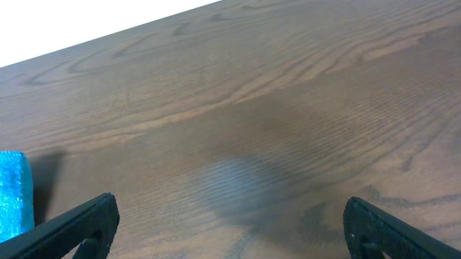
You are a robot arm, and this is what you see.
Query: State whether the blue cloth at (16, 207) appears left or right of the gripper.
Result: Left.
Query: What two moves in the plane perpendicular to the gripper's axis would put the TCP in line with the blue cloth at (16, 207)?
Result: 0.252 meters to the left / 0.128 meters down.
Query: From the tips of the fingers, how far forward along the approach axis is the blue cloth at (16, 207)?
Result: Approx. 0.137 meters.
